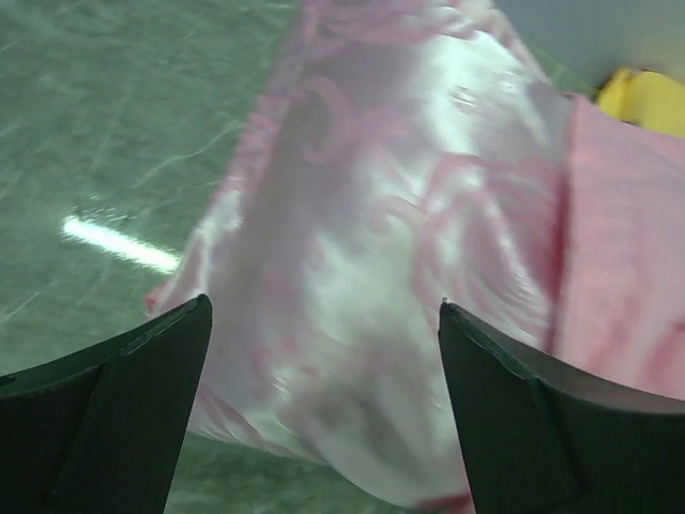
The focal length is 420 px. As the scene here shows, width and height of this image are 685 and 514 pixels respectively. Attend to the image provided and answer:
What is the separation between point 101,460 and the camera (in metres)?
0.084

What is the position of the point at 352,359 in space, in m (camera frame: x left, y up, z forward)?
(-0.006, -0.053, 0.225)

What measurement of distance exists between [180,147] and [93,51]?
4.06 inches

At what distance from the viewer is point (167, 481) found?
4.54 inches

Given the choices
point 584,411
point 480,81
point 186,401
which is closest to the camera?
point 584,411

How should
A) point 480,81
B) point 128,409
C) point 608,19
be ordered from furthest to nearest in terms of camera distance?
1. point 608,19
2. point 480,81
3. point 128,409

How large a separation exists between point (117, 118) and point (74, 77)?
0.146ft

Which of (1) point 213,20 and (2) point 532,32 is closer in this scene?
(1) point 213,20

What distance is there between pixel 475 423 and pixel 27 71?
40.4cm

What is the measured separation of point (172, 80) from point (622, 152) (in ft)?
1.160

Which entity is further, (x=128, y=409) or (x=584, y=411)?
(x=128, y=409)

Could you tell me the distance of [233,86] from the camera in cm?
38.8

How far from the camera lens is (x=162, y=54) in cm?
36.7

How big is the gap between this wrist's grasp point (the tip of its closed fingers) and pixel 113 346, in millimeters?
70

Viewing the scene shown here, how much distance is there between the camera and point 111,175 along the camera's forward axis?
0.339 m

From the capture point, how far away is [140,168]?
1.139 feet

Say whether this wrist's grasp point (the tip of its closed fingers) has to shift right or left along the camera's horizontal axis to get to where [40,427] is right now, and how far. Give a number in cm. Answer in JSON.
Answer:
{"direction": "left", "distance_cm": 4.3}

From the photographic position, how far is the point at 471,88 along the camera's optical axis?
0.867 feet

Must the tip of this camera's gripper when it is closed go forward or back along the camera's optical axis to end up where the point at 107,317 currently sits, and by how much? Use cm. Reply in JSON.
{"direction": "forward", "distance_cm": 17.4}

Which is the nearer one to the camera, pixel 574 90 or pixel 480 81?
pixel 480 81

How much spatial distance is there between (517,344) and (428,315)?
119 mm

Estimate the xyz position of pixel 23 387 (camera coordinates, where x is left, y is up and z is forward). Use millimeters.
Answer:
(55, -22, 72)

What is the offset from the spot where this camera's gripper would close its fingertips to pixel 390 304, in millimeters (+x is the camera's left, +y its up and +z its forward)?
(-33, -7, 78)

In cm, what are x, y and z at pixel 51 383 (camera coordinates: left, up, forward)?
(5.1, -2.2, 7.3)

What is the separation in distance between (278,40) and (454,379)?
0.391 metres

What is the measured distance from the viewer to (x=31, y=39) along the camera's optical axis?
331 mm

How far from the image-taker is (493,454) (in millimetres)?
97
